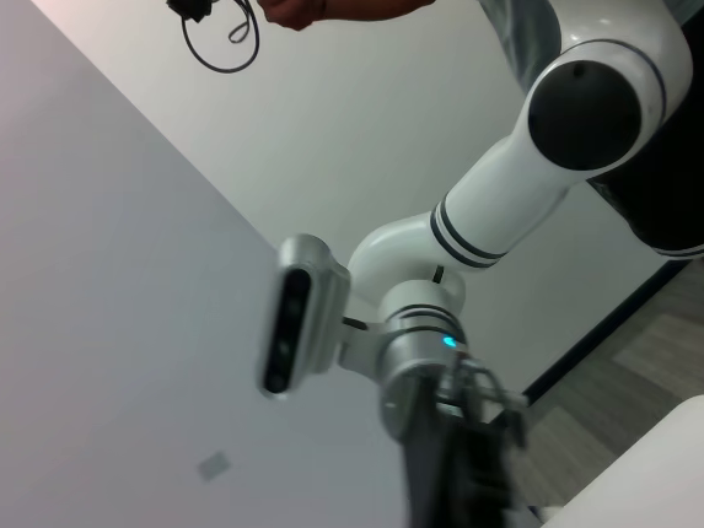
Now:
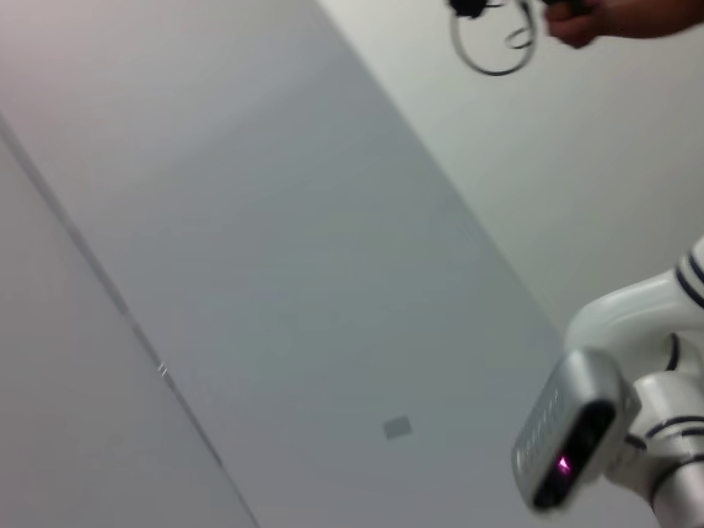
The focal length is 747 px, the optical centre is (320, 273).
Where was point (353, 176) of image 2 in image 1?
[113, 205]
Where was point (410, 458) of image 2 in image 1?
[233, 493]
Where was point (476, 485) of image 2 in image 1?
[304, 503]
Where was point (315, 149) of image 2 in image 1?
[63, 182]
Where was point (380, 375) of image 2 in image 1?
[184, 413]
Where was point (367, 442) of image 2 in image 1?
[185, 489]
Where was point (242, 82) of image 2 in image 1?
out of view
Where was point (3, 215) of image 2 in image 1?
out of view
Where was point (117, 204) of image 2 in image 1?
out of view
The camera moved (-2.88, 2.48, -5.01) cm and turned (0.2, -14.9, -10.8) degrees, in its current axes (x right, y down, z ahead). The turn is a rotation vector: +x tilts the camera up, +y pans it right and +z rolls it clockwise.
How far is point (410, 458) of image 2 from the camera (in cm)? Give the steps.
In image 1: (233, 493)
Lens distortion: small
Corrected for the turn = (233, 493) rotated by (-0.2, 14.9, 10.8) degrees = (387, 493)
Parallax in y = 493 - 458 = 35 px
Pixels from centre = 493 - 273 = 220 px
Depth = (focal length * move down - pixels from centre * move ahead) / parallax = (747 * 2.48 - 220 * (-5.01)) / 35 = (1852.56 - (-1102.2)) / 35 = 2954.76 / 35 = 84.4 cm
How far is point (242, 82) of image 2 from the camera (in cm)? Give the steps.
In image 1: out of view, so can't triangulate
Estimated depth: about 89.2 cm
